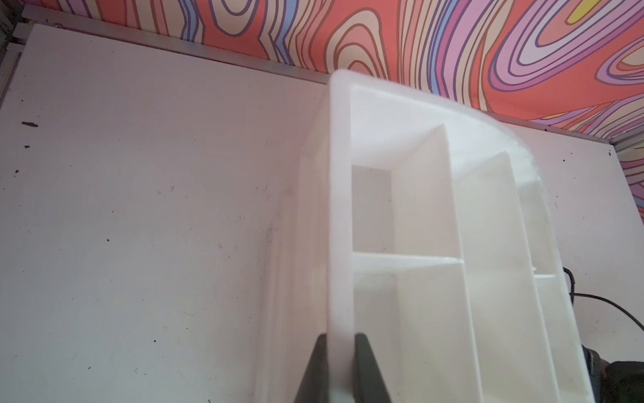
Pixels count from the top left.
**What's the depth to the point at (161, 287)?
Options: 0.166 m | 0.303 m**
0.303 m

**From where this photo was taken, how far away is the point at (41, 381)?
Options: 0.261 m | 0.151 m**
0.261 m

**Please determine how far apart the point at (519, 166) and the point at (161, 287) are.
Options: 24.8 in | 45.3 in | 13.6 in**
13.6 in

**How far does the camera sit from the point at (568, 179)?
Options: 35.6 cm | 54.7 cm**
54.7 cm

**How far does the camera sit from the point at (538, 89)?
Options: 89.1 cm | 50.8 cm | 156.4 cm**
50.8 cm

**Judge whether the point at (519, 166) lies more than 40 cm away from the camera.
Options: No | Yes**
No

